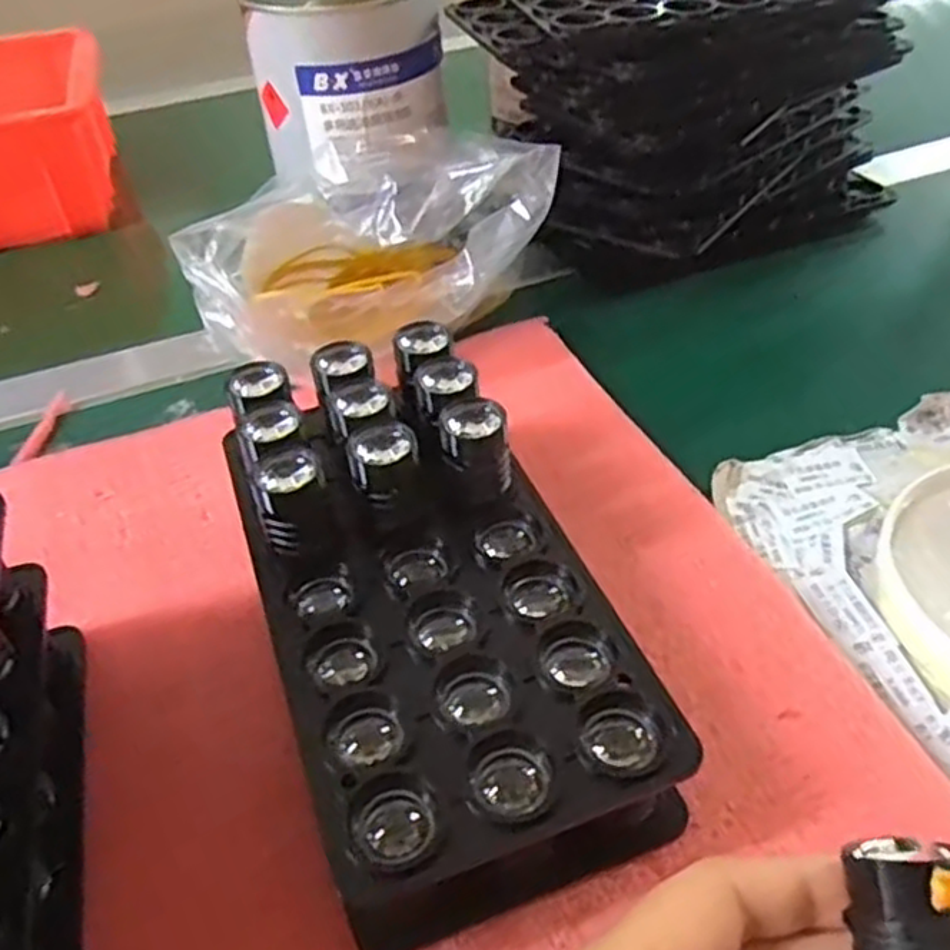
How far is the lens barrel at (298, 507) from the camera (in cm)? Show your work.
Opposite edges: (281, 450), (308, 554)
Physical size ≈ 3.6 cm
Size in pixels = √((308 - 281)² + (554 - 450)²) = 107 px
Focal length ≈ 860 px
Depth = focal length · physical size / size in pixels = 860 · 3.6 / 107 = 28.9 cm
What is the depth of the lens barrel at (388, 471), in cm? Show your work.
Opposite edges: (384, 423), (384, 511)
Physical size ≈ 3.0 cm
Size in pixels = 511 - 423 = 88 px
Depth = focal length · physical size / size in pixels = 860 · 3.0 / 88 = 29.3 cm
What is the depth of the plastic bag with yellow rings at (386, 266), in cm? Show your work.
Opposite edges: (180, 272), (559, 161)
Physical size ≈ 19.5 cm
Size in pixels = √((559 - 180)² + (272 - 161)²) = 395 px
Depth = focal length · physical size / size in pixels = 860 · 19.5 / 395 = 42.5 cm
